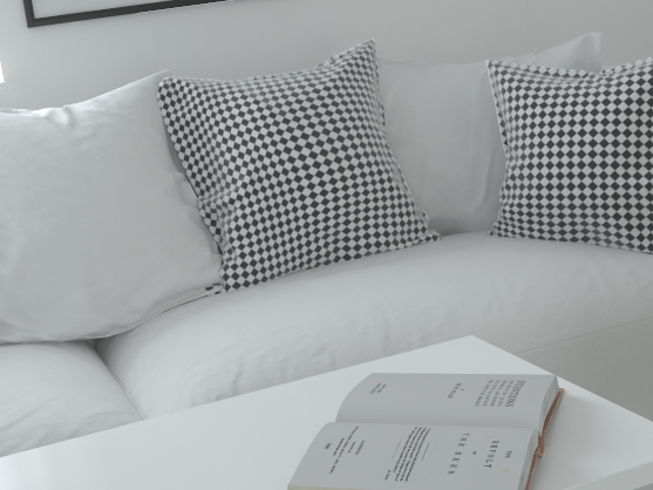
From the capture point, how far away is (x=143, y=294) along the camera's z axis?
6.67 feet

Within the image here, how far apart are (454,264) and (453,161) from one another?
36cm

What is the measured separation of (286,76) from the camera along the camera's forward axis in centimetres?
229

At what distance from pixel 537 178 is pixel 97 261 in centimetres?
90

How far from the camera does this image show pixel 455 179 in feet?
7.67

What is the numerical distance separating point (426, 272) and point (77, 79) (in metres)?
1.04

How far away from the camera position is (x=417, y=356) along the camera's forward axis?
1.44 metres

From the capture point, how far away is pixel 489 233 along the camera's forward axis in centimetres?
229

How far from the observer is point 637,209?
2091 millimetres

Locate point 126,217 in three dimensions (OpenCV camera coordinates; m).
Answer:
(-0.40, -0.05, 2.03)

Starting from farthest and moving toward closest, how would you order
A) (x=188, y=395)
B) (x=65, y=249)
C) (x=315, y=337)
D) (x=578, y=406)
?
1. (x=65, y=249)
2. (x=315, y=337)
3. (x=188, y=395)
4. (x=578, y=406)

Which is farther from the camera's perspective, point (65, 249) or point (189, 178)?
point (189, 178)

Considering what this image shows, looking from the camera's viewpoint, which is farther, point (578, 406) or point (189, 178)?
point (189, 178)

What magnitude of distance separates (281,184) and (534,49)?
1186 mm

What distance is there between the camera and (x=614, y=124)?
2081 millimetres

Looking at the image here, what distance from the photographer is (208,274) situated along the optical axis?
2.08 meters

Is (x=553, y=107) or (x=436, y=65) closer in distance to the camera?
(x=553, y=107)

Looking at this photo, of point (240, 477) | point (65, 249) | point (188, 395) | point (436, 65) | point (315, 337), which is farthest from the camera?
point (436, 65)

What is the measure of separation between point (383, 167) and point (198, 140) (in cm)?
40

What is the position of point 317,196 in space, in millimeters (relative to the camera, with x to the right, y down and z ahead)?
(-20, -100, 2133)

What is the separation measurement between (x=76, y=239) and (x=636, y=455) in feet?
4.03

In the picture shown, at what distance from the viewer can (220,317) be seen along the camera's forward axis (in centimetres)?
194

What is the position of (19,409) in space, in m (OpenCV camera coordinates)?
(-0.49, 0.26, 1.63)
